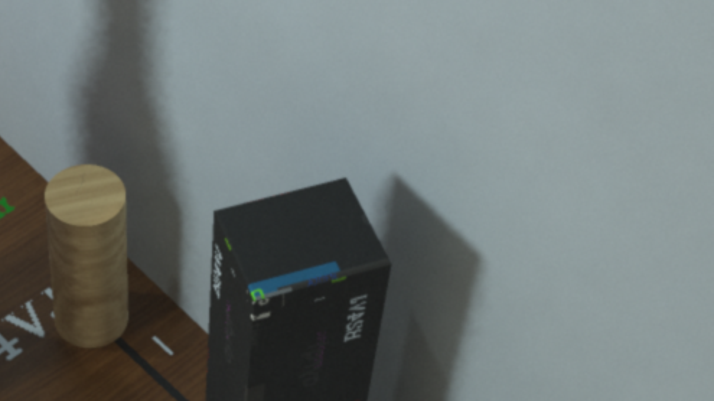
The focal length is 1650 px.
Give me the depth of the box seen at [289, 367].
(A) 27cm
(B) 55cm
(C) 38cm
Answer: (B) 55cm
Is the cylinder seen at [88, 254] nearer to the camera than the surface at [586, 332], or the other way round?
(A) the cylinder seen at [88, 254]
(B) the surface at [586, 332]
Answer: (B) the surface at [586, 332]
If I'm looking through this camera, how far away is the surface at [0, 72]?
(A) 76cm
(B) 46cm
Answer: (A) 76cm
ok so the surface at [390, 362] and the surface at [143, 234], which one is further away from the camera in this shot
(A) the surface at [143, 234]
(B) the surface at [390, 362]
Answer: (A) the surface at [143, 234]
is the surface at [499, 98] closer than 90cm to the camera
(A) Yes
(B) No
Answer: (A) Yes
